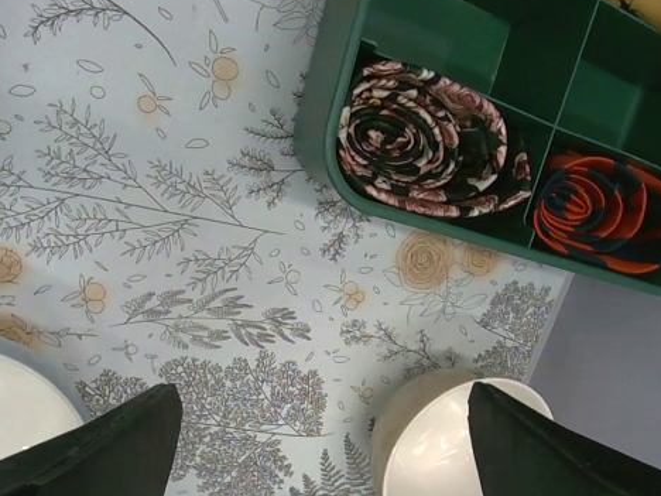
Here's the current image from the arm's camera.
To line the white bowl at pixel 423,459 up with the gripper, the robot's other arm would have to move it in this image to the left.
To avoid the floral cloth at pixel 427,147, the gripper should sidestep left.
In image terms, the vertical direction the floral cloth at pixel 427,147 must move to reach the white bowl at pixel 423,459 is down.
